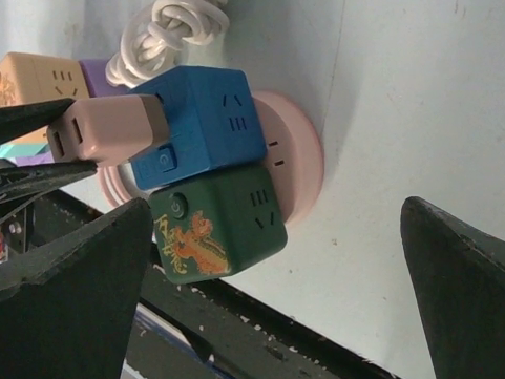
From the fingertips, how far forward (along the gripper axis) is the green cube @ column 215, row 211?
It's 4.6 centimetres.
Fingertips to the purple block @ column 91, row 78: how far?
The fingertips are 28.8 centimetres from the purple block @ column 91, row 78.
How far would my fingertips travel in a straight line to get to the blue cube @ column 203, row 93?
About 11.8 centimetres straight-line.
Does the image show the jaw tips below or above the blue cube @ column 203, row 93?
In the image, the jaw tips are below the blue cube @ column 203, row 93.
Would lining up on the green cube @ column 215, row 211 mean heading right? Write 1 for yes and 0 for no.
0
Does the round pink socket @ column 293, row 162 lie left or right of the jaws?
Hmm, right.
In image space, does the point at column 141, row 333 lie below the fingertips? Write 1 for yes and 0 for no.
1.
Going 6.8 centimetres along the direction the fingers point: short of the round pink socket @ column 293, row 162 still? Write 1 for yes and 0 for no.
1
